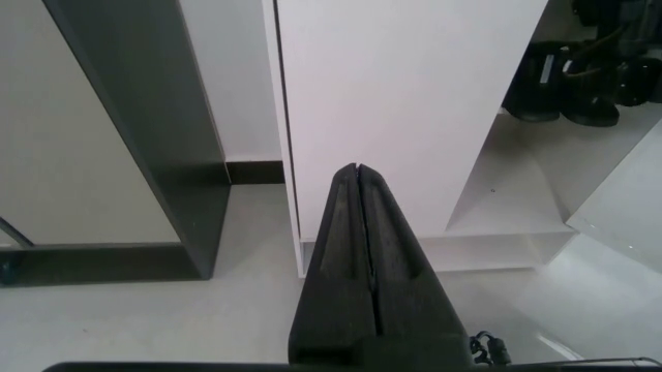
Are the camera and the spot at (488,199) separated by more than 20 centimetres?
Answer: Yes.
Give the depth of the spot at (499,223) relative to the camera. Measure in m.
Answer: 0.433 metres.
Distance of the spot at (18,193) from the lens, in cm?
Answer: I'd say 33.7 centimetres.
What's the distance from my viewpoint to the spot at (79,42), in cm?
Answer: Its depth is about 23.2 centimetres.
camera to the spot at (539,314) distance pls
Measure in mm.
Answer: 469 millimetres from the camera.
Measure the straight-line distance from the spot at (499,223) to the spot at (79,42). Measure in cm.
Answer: 46.8 centimetres or so.
